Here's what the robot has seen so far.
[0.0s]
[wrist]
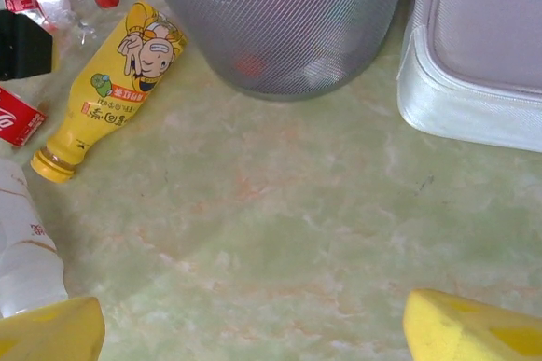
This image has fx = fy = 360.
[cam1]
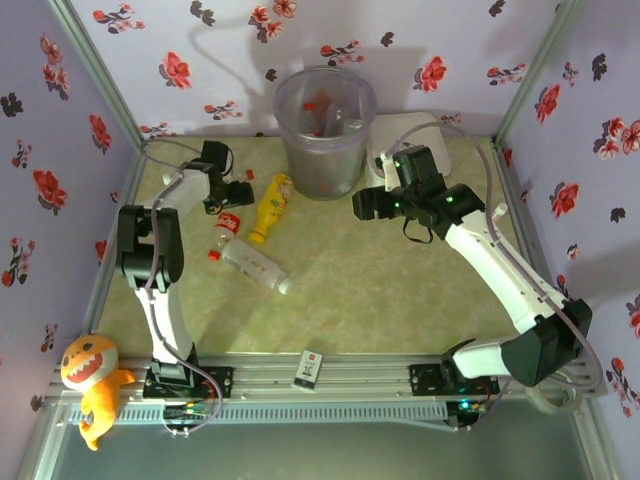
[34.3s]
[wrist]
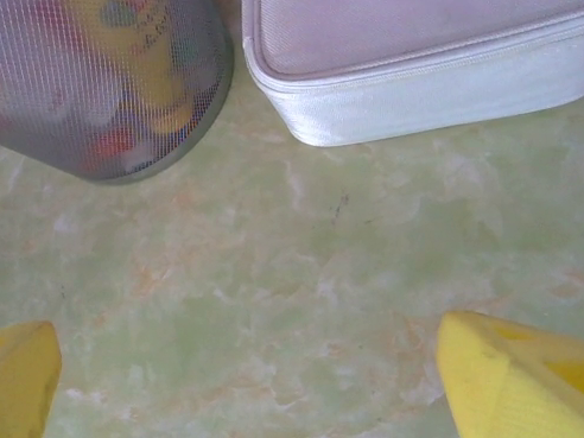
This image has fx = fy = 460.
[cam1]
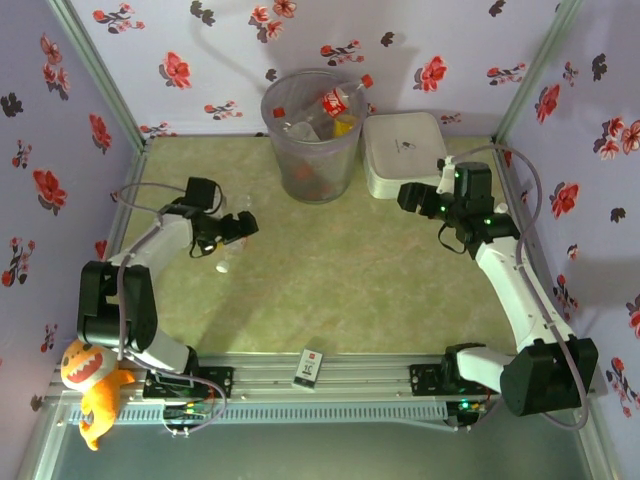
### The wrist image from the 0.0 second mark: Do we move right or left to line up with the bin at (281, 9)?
right

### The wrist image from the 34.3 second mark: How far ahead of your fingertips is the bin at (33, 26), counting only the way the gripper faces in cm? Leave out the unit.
18.1

